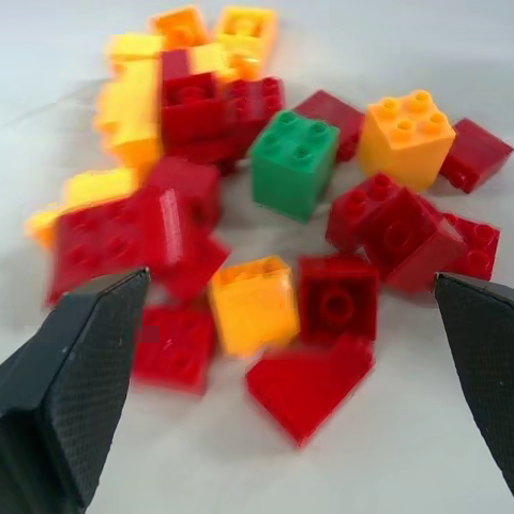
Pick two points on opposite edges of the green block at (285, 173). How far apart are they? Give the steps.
Actual size ~ 4.6 cm
Edges: (270, 209), (310, 119)
Size in the image = sqrt((310 - 270)**2 + (209 - 119)**2) = 98 px
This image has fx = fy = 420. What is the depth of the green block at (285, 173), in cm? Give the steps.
Distance from the camera = focal length * actual size / size in the image = 420 * 4.6 / 98 = 19.7 cm
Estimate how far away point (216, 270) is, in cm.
16.9
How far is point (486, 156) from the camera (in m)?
0.199
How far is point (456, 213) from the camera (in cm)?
20.3
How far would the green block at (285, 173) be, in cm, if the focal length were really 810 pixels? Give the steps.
Distance from the camera = focal length * actual size / size in the image = 810 * 4.6 / 98 = 38.0 cm
